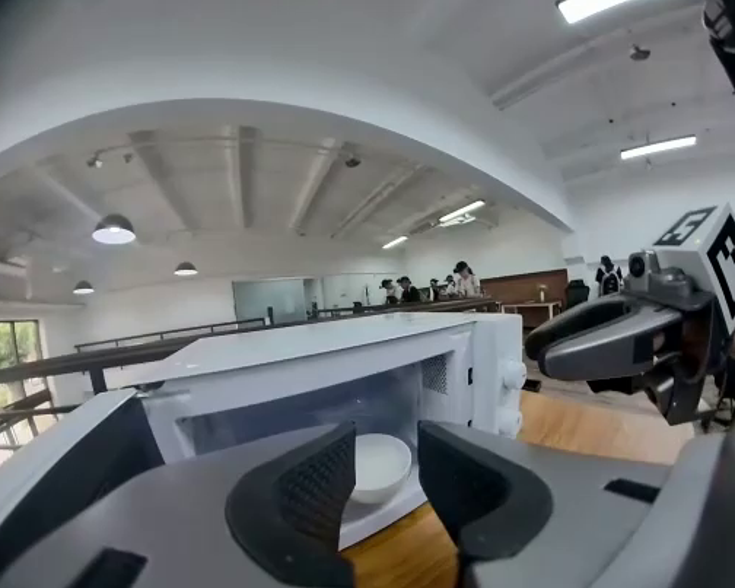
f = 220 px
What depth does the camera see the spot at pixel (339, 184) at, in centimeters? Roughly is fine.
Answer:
383 centimeters
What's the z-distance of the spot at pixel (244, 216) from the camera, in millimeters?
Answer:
4397 millimeters
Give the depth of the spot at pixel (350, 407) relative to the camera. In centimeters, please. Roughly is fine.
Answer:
45 centimeters
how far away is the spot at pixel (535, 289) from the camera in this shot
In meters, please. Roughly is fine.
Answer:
3.93 meters
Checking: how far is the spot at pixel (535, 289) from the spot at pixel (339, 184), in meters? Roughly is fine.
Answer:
4.47 meters
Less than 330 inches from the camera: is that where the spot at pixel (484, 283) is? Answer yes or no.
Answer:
yes
